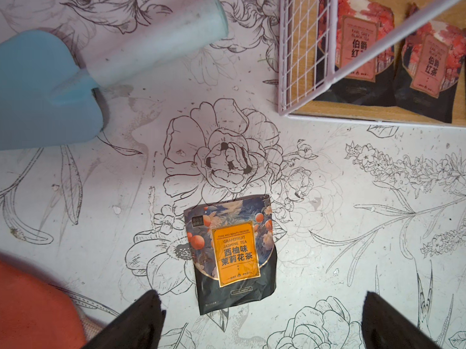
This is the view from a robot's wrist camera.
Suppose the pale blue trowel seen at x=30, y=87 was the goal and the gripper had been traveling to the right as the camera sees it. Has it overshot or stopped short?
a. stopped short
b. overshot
b
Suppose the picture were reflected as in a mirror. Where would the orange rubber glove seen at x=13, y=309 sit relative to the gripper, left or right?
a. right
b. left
a
